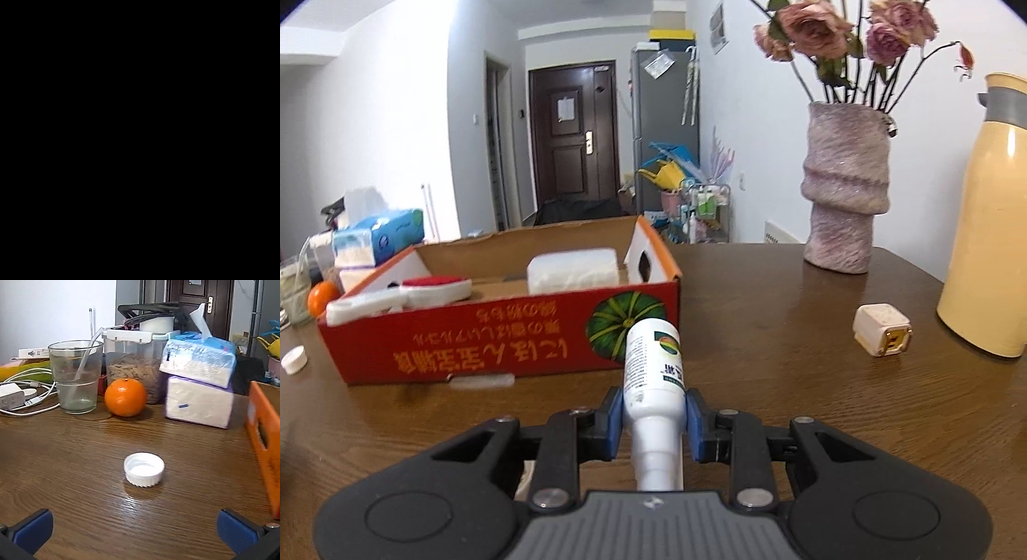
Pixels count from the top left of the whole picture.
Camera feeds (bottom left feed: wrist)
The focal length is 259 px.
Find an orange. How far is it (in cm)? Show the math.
Location: (126, 397)
Edge pixels: (104, 397), (146, 397)
Size in pixels = 146 − 104 = 42 px
Real size ≈ 6.2 cm
Depth = focal length × real size ÷ size in pixels = 259 × 6.2 ÷ 42 = 38.2 cm
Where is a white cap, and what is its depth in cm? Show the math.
Location: (143, 469)
Edge pixels: (123, 469), (164, 469)
Size in pixels = 164 − 123 = 41 px
Real size ≈ 4.1 cm
Depth = focal length × real size ÷ size in pixels = 259 × 4.1 ÷ 41 = 25.9 cm
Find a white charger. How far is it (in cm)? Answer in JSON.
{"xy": [8, 396], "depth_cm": 38.5}
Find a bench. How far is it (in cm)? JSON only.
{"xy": [74, 459], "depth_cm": 29.2}
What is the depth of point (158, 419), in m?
0.386
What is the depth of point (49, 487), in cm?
24.9
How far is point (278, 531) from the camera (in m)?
0.087
